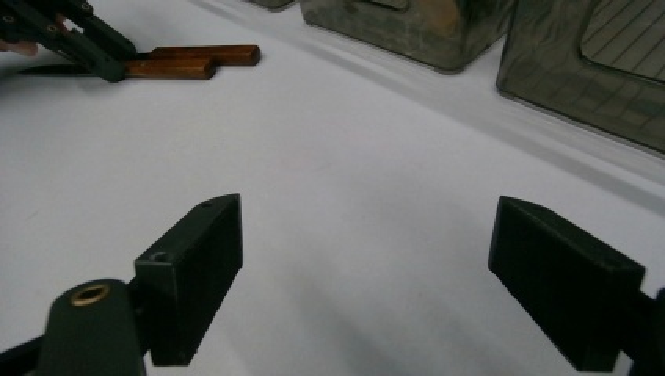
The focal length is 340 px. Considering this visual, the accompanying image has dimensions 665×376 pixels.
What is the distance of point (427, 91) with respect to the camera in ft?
0.66

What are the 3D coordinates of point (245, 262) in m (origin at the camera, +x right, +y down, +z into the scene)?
(-0.038, 0.033, 0.149)

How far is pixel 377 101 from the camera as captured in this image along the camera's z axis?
20.2 centimetres

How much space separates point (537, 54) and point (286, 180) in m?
0.14

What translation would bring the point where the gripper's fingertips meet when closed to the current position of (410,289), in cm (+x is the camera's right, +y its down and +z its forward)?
(2.1, 3.2, 1.7)

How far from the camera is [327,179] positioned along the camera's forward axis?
17.1 centimetres

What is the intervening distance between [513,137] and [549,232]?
10.8cm

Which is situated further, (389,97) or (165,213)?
(389,97)

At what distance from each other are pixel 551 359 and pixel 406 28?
184 mm

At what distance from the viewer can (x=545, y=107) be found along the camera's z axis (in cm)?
17.3

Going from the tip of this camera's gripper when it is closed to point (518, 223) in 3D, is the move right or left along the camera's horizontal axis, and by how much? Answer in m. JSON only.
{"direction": "right", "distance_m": 0.037}

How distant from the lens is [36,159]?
0.746 feet

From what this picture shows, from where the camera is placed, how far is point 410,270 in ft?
0.44

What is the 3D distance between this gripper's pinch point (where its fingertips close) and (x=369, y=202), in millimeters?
46

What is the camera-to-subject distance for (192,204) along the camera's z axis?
0.577 ft

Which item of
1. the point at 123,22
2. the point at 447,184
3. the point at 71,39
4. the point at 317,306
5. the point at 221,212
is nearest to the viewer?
the point at 221,212

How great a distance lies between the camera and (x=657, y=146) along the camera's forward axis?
146mm

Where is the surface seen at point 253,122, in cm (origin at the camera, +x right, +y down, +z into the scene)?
(-4.9, -4.0, 21.0)

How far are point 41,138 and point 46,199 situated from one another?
0.238 ft

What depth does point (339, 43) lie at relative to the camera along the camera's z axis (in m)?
0.25

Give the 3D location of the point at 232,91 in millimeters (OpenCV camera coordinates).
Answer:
(-69, -67, 236)

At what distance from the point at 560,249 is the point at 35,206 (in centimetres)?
25.4

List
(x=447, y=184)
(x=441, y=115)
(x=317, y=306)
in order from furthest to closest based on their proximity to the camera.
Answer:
1. (x=441, y=115)
2. (x=447, y=184)
3. (x=317, y=306)

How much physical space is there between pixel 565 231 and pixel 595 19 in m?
0.11

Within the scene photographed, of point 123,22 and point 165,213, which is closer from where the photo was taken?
point 165,213

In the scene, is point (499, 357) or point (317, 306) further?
point (317, 306)

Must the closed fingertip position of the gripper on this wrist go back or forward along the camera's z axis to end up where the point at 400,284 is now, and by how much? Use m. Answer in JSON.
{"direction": "forward", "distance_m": 0.019}
